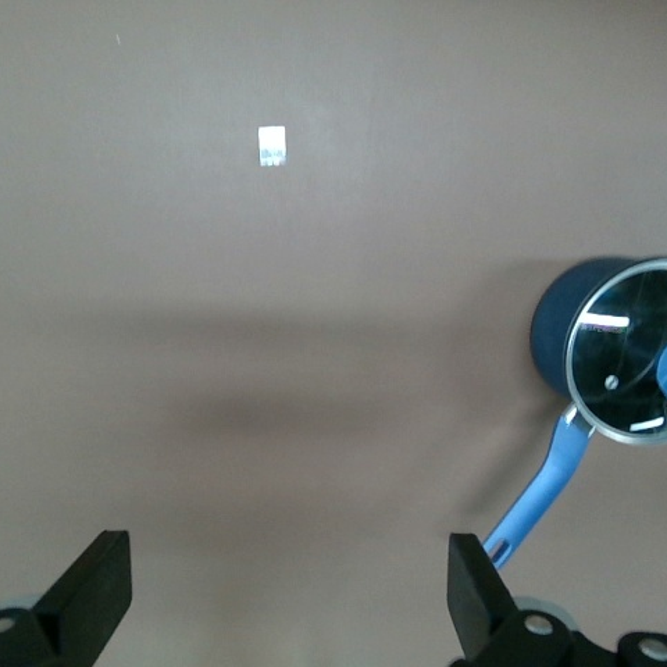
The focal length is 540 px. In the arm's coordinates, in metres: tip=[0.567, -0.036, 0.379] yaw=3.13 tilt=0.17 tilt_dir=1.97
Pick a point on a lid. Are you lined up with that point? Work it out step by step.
Lid: pixel (656, 343)
Spot straight below the gripper: (287, 308)
Error right in the image: about 0.322 m
Error up in the image: about -0.023 m
Image right, in the arm's axes = (cos(yaw), sin(yaw)) = (cos(3.13), sin(3.13)) = (-1.000, 0.012)
Image up, in the arm's axes = (-sin(yaw), cos(yaw)) = (-0.012, -1.000)
Move = error right * image right + error up * image up = 0.322 * (-1.000, 0.012) + (-0.023) * (-0.012, -1.000) = (-0.322, 0.027) m
Goal = tip + move = (0.567, -0.036) + (-0.322, 0.027) = (0.245, -0.009) m
Length of the move = sqrt((-0.322)^2 + 0.027^2) = 0.323 m
Lined up (within 0.02 m)? 0.323 >= 0.02, so no
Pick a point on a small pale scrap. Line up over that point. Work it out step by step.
Small pale scrap: pixel (273, 142)
Spot straight below the gripper: (287, 308)
Error right in the image: about -0.009 m
Error up in the image: about 0.157 m
Image right, in the arm's axes = (cos(yaw), sin(yaw)) = (cos(3.13), sin(3.13)) = (-1.000, 0.012)
Image up, in the arm's axes = (-sin(yaw), cos(yaw)) = (-0.012, -1.000)
Move = error right * image right + error up * image up = -0.009 * (-1.000, 0.012) + 0.157 * (-0.012, -1.000) = (0.007, -0.157) m
Goal = tip + move = (0.567, -0.036) + (0.007, -0.157) = (0.574, -0.193) m
Length of the move = sqrt(0.007^2 + (-0.157)^2) = 0.157 m
Already lined up (within 0.02 m)? 0.157 >= 0.02, so no
